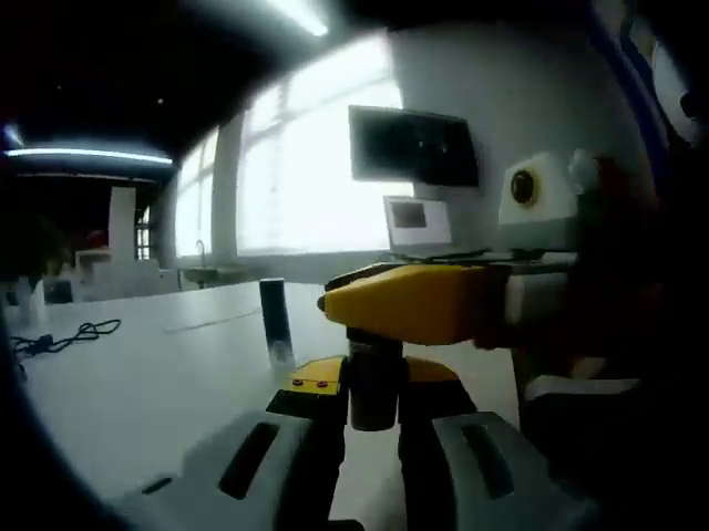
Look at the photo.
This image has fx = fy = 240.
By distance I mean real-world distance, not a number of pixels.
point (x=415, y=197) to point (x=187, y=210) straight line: 3.39 m
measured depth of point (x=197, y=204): 2.59 m
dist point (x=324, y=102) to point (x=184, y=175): 2.98 m
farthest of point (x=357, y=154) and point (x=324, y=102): point (x=324, y=102)
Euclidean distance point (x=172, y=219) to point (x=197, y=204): 1.28 m
